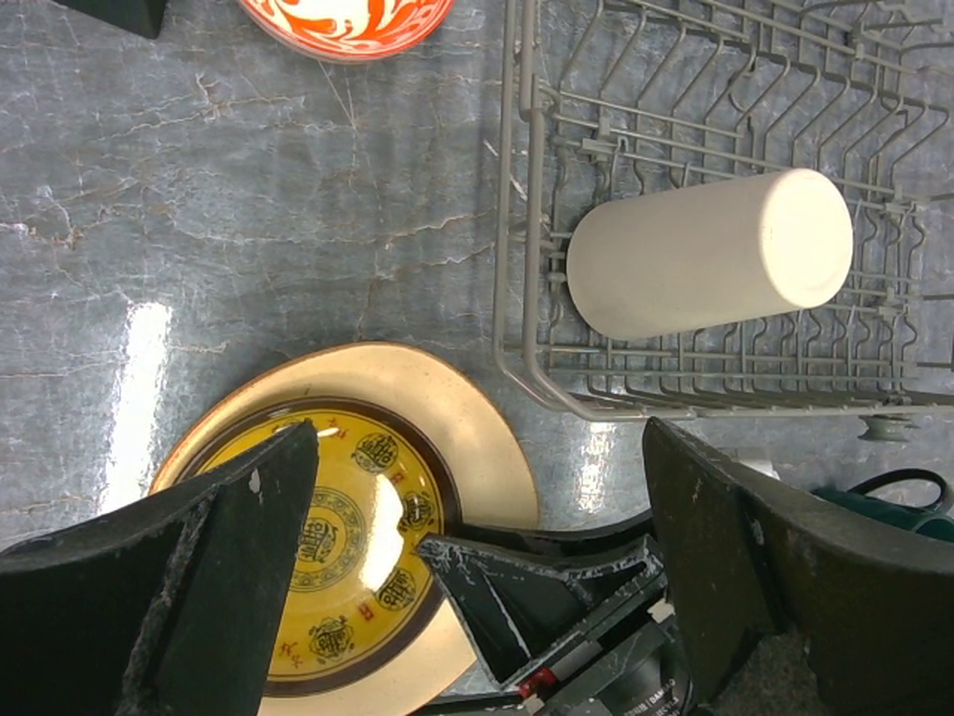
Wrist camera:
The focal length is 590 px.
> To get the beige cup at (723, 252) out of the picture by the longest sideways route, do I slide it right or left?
left
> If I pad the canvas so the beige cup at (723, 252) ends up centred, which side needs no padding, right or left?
left
